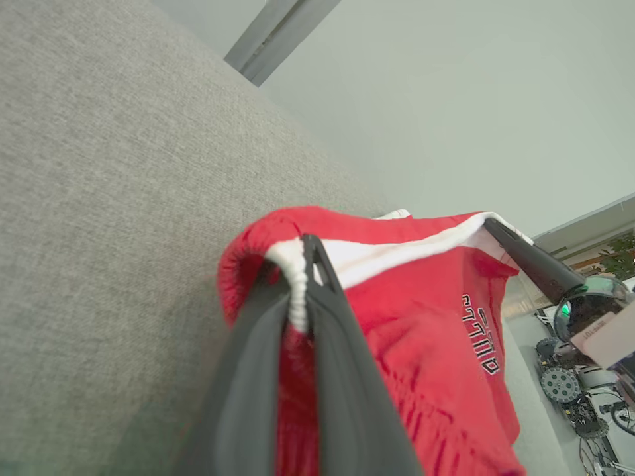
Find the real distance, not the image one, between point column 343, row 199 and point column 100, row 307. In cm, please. Somewhere around 20.6 cm.
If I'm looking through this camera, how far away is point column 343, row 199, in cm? 27.1 cm from the camera.
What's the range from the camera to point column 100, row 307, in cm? Maybe 9.2 cm.
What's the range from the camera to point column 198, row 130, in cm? About 16.6 cm.
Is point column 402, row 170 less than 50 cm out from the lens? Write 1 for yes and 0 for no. 0
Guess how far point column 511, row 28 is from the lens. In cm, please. 53.4 cm, roughly.
